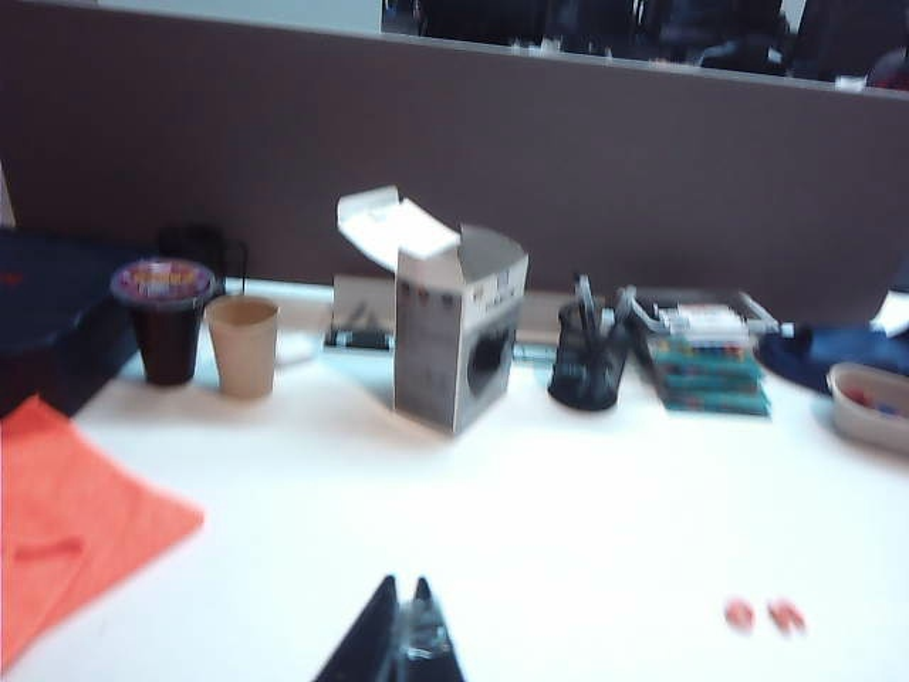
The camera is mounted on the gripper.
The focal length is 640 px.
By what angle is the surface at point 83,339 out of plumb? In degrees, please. around 0 deg
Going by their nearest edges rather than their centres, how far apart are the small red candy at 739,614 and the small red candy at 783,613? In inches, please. around 0.6 in
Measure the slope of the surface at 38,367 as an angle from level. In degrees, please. around 89 deg
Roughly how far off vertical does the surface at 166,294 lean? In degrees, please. around 80 deg
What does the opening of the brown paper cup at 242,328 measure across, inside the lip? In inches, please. around 2.4 in
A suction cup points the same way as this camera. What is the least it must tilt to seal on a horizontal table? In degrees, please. around 62 deg
